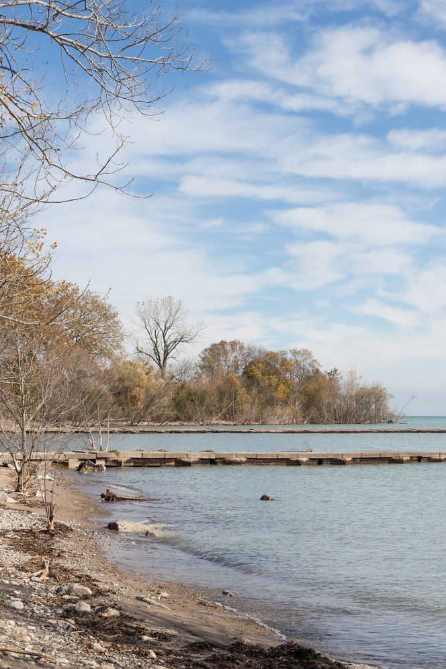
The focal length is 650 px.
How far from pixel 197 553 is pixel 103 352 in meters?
37.6

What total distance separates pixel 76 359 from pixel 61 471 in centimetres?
464

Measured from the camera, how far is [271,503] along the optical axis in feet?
65.8

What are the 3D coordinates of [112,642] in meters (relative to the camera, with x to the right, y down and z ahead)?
(-0.91, 2.54, 5.39)

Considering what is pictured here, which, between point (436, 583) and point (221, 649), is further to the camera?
point (436, 583)

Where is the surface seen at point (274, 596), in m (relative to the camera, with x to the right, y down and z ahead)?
(0.76, 3.90, 9.71)

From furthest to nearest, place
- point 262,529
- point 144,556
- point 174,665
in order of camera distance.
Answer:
point 262,529 > point 144,556 > point 174,665

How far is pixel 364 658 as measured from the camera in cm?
709

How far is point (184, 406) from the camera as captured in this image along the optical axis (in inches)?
2792

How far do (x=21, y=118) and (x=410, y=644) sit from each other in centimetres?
710

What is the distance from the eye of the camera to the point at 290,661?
6094mm

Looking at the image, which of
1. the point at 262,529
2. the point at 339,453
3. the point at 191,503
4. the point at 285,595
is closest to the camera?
the point at 285,595

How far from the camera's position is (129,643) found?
5504 millimetres

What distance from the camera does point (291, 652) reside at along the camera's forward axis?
250 inches

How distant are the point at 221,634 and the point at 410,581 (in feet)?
16.9

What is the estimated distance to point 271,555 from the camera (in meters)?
12.6

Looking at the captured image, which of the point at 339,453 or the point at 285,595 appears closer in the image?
the point at 285,595

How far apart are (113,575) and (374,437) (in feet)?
172

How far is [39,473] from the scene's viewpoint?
23100 millimetres

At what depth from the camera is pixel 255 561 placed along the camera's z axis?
39.8 feet

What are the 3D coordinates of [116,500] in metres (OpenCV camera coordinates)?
(-3.12, 4.85, 19.13)

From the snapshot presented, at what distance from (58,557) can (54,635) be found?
16.6ft

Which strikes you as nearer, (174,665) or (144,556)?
(174,665)
